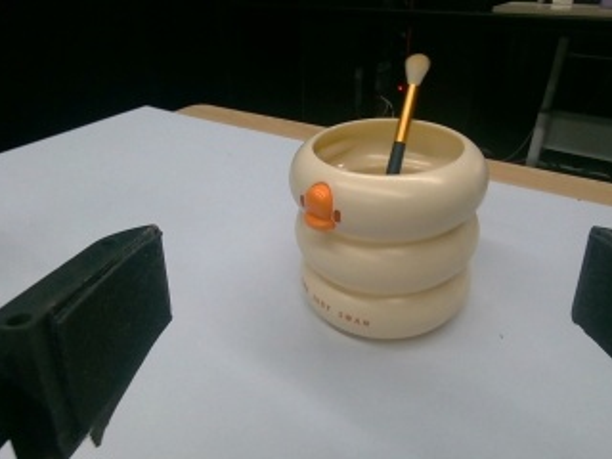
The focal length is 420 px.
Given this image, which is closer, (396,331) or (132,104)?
(396,331)

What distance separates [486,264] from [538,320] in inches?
2.18

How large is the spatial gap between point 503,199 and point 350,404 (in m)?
0.241

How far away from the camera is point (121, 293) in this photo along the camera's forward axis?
0.076 metres

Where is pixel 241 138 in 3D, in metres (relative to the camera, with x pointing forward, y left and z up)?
(0.519, 0.078, 0.112)

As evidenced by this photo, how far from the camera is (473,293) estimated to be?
0.255 meters

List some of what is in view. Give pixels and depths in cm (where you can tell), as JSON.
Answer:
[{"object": "brush", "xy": [404, 109]}, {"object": "cream ringed holder", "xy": [389, 238], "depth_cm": 18.7}]

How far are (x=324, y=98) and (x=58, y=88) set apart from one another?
84.1 centimetres

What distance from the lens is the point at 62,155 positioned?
0.501 meters

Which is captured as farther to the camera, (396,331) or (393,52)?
(393,52)

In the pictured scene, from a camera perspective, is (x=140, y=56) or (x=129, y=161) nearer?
(x=129, y=161)

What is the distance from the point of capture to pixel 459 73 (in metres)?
1.562

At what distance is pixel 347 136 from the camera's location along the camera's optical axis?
0.789 ft

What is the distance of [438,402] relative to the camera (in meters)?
0.195

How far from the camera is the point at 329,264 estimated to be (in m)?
0.206

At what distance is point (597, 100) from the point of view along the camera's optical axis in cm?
137.1

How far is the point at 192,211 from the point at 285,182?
0.092 m

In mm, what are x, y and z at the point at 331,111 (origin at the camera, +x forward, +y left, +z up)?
(1591, -101, 451)
